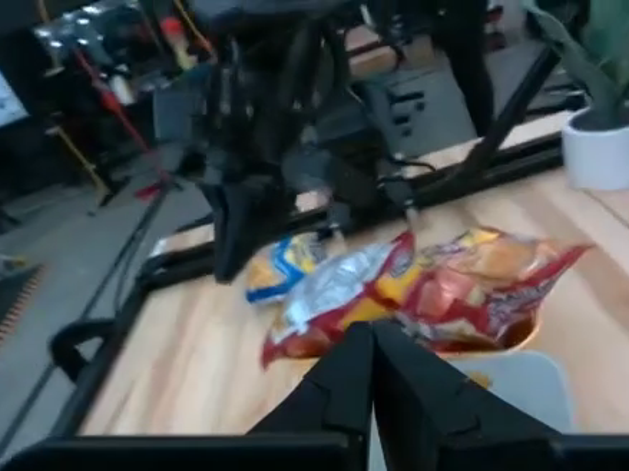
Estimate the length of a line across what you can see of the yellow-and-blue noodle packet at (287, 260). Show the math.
Real span ~ 12.8 cm
Opposite edges: (247, 297), (316, 235)
Span in the image = sqrt((316 - 247)**2 + (297 - 235)**2) = 93 px
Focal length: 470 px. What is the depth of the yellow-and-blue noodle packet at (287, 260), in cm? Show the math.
Distance = focal length * real span / span in the image = 470 * 12.8 / 93 = 64.7 cm
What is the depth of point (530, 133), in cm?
73.0
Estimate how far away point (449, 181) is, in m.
0.666
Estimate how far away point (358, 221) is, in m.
0.667
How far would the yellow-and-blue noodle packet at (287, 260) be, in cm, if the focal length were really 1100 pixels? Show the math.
Distance = focal length * real span / span in the image = 1100 * 12.8 / 93 = 151.4 cm
